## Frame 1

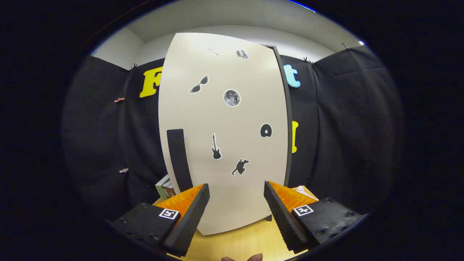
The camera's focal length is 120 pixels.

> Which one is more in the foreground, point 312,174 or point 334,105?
Point 334,105 is nearer.
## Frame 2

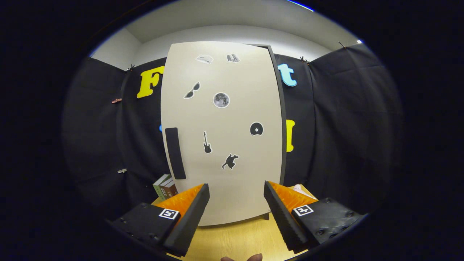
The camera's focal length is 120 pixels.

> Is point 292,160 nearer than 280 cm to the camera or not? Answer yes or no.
yes
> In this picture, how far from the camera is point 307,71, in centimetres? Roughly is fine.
The depth is 105 cm.
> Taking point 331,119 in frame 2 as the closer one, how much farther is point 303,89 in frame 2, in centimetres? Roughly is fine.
The gap is 20 cm.
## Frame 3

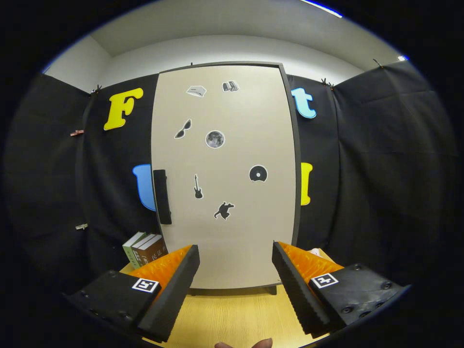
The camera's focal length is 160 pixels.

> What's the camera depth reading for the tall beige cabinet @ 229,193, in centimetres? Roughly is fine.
About 35 cm from the camera.
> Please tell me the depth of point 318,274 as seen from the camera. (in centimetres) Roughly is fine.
Close to 7 cm.
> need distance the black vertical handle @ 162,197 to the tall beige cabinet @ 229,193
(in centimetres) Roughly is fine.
About 15 cm apart.
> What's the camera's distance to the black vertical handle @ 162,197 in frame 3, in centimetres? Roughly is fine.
Somewhere near 33 cm.
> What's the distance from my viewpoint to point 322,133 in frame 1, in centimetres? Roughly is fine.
Its depth is about 100 cm.
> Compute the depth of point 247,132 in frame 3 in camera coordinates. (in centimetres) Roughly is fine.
About 35 cm from the camera.
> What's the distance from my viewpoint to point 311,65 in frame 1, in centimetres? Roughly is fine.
Close to 102 cm.
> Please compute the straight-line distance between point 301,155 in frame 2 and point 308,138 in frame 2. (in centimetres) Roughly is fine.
Just about 22 cm.
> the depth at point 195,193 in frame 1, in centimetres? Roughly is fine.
Around 12 cm.
